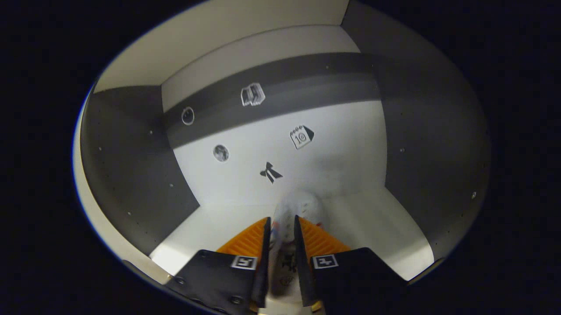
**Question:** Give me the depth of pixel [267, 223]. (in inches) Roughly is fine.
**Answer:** Looks like 5 in.

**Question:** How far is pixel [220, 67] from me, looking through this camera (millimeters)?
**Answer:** The camera is 204 mm from pixel [220, 67].

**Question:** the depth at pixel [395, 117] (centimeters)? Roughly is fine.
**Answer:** I'd say 16 cm.

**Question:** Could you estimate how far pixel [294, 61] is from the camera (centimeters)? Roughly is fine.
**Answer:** It's roughly 19 cm from the lens.

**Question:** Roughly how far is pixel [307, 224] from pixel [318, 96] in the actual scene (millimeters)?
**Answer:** About 213 mm apart.

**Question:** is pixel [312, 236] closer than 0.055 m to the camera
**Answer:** No

